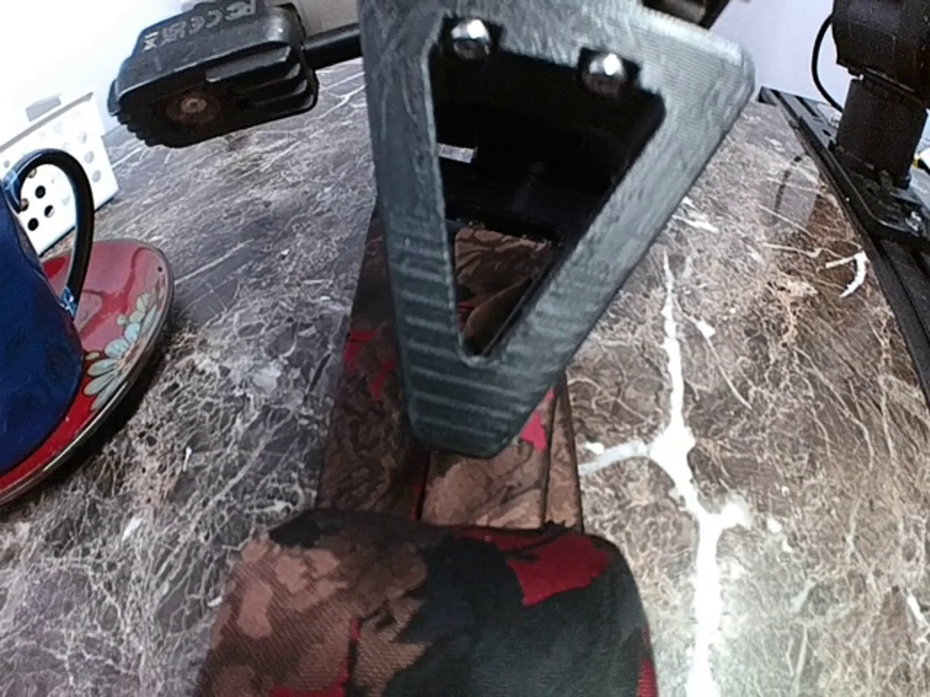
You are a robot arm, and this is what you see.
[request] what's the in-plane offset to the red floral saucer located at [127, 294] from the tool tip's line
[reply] 149 millimetres left, 33 millimetres up
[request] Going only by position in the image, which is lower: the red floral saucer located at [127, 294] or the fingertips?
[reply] the fingertips
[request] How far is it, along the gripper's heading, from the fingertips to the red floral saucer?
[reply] about 121 millimetres
